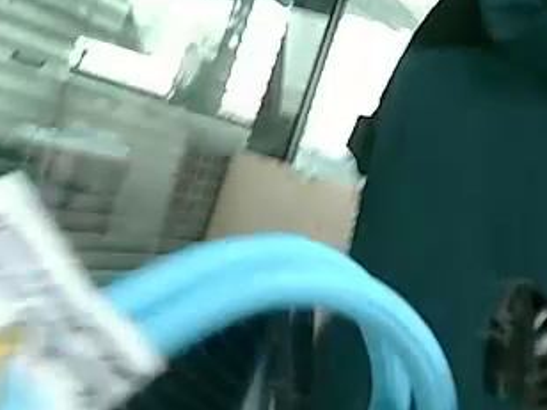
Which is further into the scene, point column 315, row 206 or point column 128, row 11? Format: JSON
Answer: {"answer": "point column 315, row 206"}
